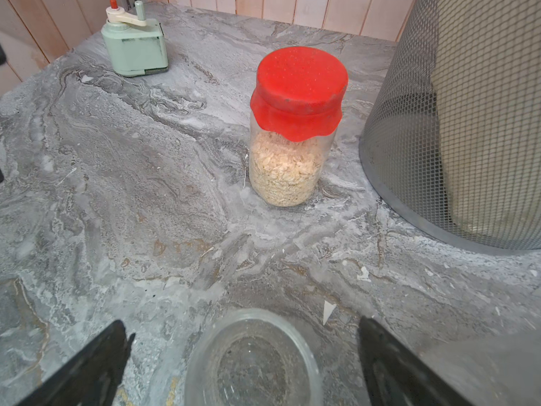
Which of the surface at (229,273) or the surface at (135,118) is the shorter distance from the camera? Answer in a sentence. The surface at (229,273) is nearer the lens.
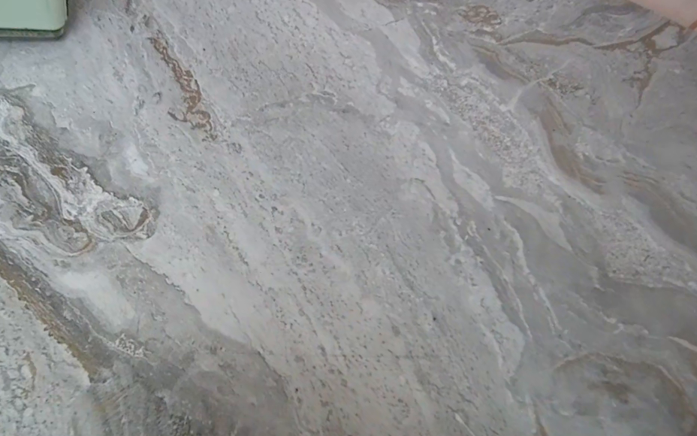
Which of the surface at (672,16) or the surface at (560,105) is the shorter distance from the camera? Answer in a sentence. The surface at (560,105) is nearer the lens.
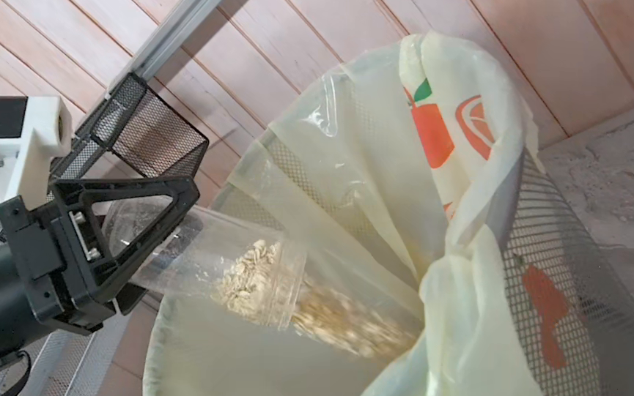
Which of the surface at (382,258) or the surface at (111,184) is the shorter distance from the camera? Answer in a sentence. The surface at (111,184) is nearer the lens.
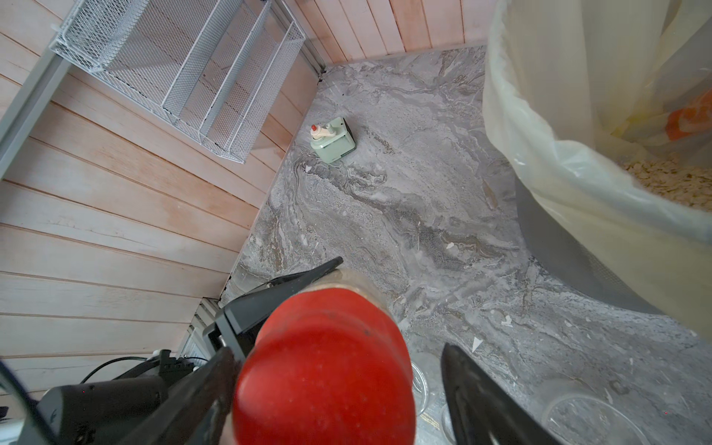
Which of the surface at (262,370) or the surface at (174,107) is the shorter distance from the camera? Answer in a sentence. The surface at (262,370) is nearer the lens.
